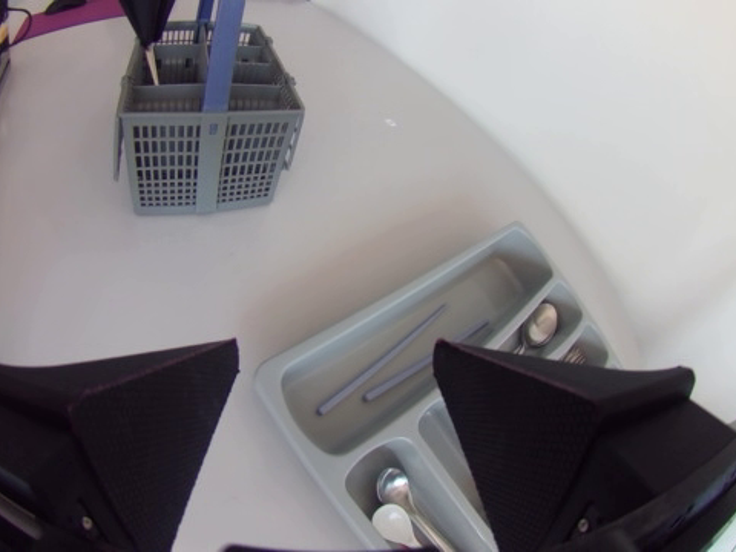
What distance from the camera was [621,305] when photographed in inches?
21.91

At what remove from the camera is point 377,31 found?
0.779m

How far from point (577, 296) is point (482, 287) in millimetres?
128

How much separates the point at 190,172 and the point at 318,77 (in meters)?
0.400

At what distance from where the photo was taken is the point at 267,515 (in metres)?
0.196

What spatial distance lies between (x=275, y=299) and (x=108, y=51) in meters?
0.570

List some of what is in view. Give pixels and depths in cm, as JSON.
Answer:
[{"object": "organizer", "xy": [479, 292], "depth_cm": 39.4}]

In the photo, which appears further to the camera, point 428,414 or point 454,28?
point 454,28

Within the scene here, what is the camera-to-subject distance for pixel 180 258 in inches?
10.76

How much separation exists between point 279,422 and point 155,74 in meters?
0.339

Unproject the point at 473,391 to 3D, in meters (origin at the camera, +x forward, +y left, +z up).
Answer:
(0.083, -0.027, -0.030)

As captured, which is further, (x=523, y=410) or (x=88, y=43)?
(x=88, y=43)

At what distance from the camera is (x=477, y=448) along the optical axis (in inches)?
3.15

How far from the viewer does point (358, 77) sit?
60.4 centimetres

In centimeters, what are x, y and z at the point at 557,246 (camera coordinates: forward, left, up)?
(54.5, -33.2, 4.8)

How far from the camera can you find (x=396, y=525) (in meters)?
0.212

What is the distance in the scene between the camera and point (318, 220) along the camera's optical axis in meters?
0.360

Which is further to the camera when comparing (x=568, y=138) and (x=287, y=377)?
(x=568, y=138)
